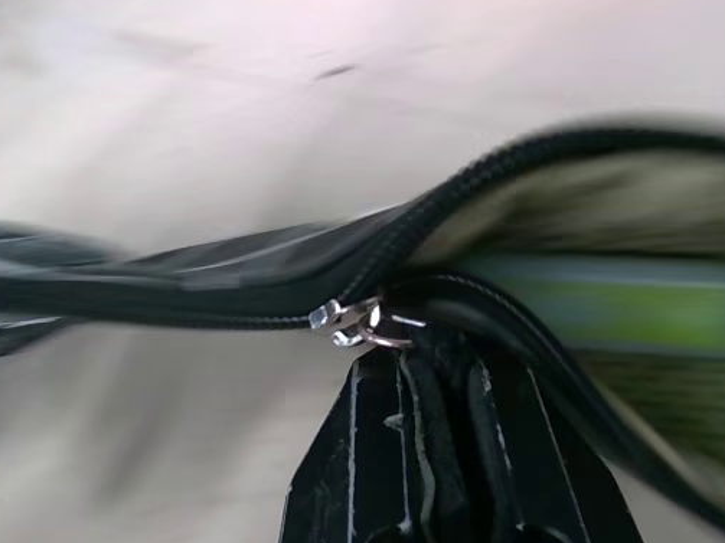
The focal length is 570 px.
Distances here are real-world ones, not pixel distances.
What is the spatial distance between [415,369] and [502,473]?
0.067ft

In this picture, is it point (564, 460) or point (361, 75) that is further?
point (361, 75)

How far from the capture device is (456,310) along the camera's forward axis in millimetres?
83

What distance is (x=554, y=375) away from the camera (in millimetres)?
81

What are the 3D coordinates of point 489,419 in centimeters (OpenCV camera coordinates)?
(1.5, 1.8, 6.6)

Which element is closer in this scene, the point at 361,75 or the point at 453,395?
the point at 453,395

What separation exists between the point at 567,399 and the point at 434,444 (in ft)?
0.089

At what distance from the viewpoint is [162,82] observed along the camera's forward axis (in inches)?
13.60

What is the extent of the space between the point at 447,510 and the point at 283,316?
0.133ft

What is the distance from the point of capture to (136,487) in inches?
7.84

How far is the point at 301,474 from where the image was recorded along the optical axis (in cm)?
6.6

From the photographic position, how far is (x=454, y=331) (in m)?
0.081

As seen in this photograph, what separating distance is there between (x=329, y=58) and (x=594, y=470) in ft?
0.930

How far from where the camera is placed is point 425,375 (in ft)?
0.252

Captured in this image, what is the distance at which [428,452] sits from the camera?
0.213ft

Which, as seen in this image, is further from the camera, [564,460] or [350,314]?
[350,314]

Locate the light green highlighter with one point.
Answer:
(623, 308)

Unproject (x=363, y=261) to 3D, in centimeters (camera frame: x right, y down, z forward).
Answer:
(0.0, -0.1, 8.6)
